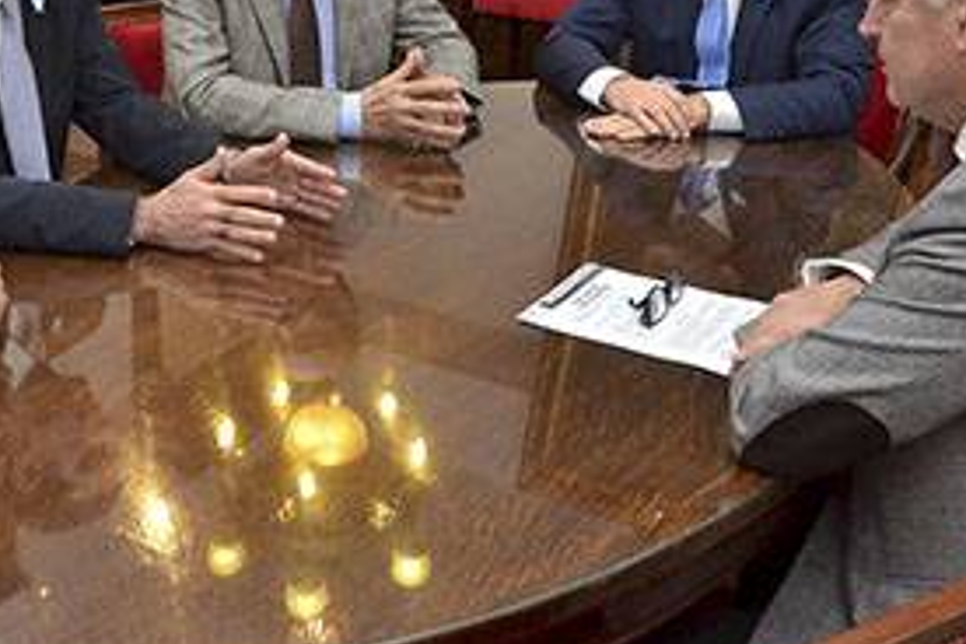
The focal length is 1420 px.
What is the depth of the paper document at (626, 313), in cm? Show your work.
Edges: (523, 308), (734, 362)
True size across the line of sight ≈ 23.3 cm
Size in pixels = √((734 - 523)² + (362 - 308)²) = 218 px
Distance = focal length × true size / size in pixels = 1420 × 23.3 / 218 = 151.8 cm
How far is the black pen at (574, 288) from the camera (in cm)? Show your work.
Edges: (543, 308), (597, 263)
True size across the line of sight ≈ 7.8 cm
Size in pixels = √((597 - 543)² + (308 - 263)²) = 70 px
Distance = focal length × true size / size in pixels = 1420 × 7.8 / 70 = 158.2 cm
